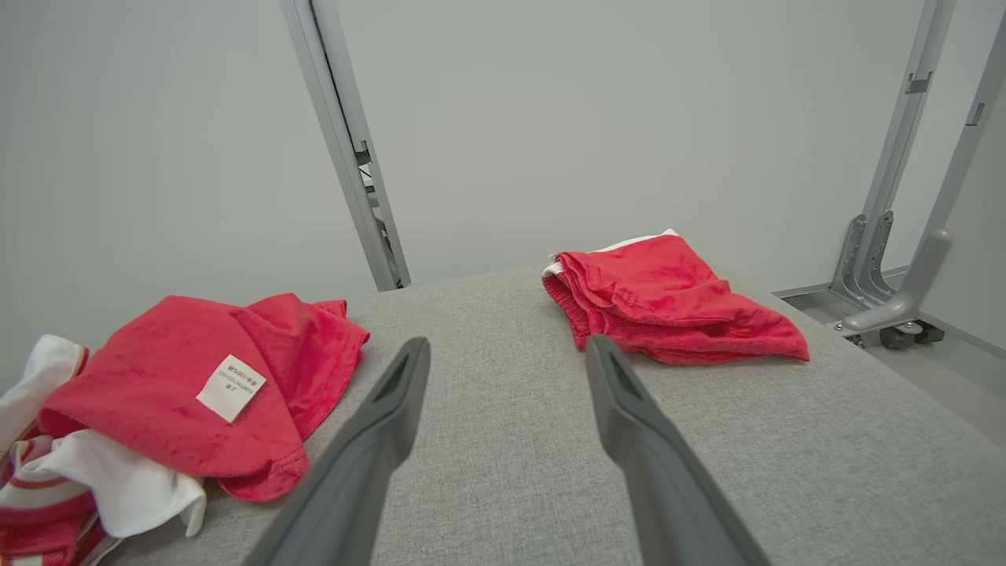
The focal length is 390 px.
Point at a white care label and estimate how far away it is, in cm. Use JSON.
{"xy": [232, 386], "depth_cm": 22.1}
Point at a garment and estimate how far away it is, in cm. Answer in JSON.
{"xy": [130, 399], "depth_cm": 19.9}
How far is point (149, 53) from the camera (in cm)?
53.4
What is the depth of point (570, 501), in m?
0.190
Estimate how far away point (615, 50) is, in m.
0.625
